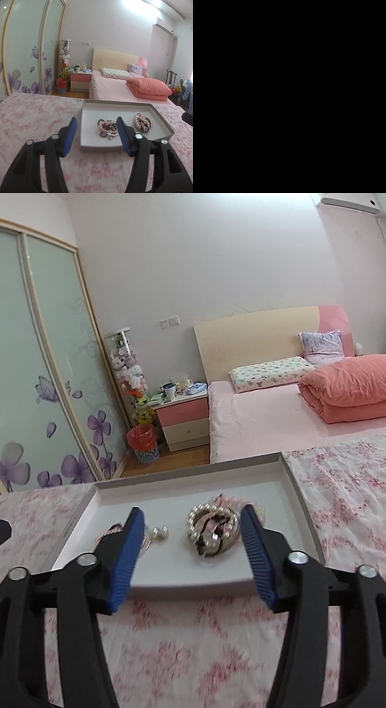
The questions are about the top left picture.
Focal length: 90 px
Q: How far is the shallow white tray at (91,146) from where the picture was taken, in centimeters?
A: 18.2 cm
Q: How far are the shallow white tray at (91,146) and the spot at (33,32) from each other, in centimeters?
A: 145.3 cm
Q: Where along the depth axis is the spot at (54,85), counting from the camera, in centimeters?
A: 208.4 cm
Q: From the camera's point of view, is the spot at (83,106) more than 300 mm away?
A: yes
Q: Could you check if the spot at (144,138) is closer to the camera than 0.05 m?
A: no
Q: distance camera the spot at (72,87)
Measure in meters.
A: 2.029 m
